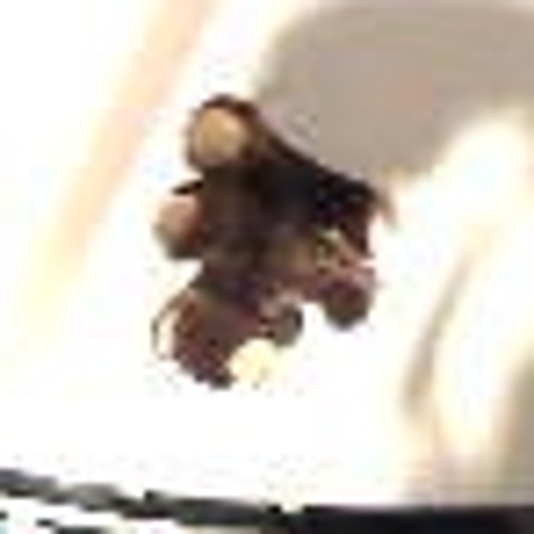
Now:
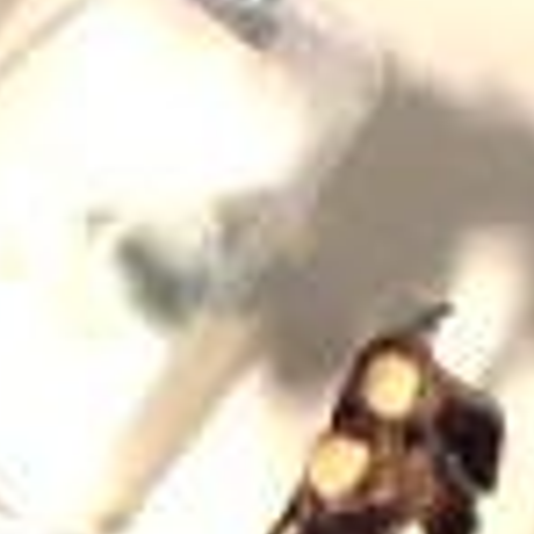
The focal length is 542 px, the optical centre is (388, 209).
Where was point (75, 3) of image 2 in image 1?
out of view
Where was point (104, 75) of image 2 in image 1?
out of view
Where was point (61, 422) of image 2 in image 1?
out of view
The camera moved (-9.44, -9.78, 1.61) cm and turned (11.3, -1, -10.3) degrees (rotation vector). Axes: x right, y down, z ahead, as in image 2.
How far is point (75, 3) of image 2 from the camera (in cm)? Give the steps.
Match in image 1: out of view, so can't triangulate
Depth by eye ~ 38.9 cm
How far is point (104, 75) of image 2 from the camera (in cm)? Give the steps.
Match in image 1: out of view, so can't triangulate
Depth by eye ~ 40.6 cm
